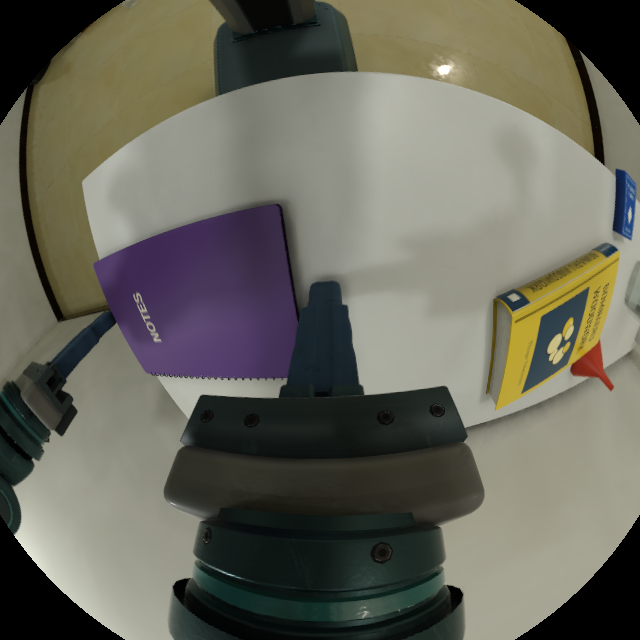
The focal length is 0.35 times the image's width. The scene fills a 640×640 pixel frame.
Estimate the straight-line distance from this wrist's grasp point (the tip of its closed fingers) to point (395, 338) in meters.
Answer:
0.08

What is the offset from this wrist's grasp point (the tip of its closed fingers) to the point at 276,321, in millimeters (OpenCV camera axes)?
(-38, 22, 5)

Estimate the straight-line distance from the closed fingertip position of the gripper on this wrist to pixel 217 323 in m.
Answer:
0.09

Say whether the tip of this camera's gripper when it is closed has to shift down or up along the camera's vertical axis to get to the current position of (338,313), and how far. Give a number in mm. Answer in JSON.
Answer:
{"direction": "down", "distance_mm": 18}

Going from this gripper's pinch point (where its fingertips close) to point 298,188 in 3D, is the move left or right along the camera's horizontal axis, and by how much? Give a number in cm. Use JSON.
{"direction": "left", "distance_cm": 1.8}

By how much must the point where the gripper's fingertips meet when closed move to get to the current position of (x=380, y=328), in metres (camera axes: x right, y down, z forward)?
(0.047, 0.028, 0.020)

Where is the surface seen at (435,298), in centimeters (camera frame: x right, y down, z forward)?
(9.6, -1.8, 17.0)

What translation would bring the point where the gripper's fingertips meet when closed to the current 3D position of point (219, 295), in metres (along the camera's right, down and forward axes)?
(-0.082, 0.002, -0.006)

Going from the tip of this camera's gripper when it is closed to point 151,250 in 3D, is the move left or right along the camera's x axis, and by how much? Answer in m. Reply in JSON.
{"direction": "left", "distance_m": 0.140}

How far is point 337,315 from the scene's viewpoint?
12.0 centimetres

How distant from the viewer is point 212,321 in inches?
6.86

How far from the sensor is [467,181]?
0.385 ft

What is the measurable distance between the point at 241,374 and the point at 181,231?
14.0 cm

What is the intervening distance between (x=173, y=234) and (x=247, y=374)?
0.14 meters

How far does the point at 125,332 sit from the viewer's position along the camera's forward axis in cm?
18.7

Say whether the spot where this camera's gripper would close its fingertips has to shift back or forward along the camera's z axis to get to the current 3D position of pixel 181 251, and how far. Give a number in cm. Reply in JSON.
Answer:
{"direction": "back", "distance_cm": 2.5}

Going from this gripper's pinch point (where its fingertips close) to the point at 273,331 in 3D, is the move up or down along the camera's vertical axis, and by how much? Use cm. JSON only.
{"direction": "down", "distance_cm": 3.0}

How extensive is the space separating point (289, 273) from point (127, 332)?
0.20 m

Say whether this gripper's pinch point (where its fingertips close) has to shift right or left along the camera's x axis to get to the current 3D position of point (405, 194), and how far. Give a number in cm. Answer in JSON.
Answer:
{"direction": "right", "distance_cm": 5.3}

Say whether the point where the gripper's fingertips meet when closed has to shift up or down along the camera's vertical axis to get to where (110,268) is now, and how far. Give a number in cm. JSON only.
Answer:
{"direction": "up", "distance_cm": 2.8}
